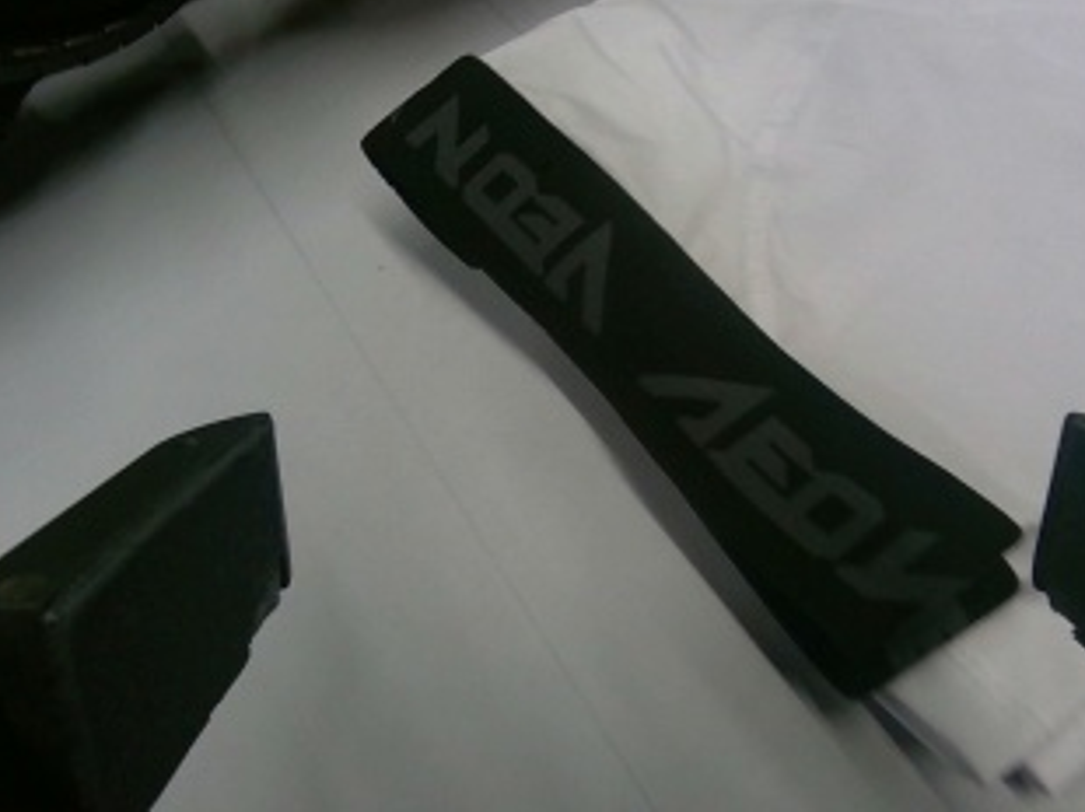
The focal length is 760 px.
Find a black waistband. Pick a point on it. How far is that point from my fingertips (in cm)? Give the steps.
Where the fingertips would meet: pixel (646, 435), depth ≈ 11.2 cm
Black waistband: pixel (687, 372), depth ≈ 15.1 cm
Ahead = object depth − fingertip depth = 15.1 − 11.2 = 3.9 cm
Right of the fingertips ≈ 1.1 cm
Down from the fingertips ≈ -1.0 cm
Total distance = √(ahead² + right² + down²) = √(3.9² + 1.1² + (-1.0)²) = 4.2 cm
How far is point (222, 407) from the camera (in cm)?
19.2
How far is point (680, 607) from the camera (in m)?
0.151
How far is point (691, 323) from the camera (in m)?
0.155
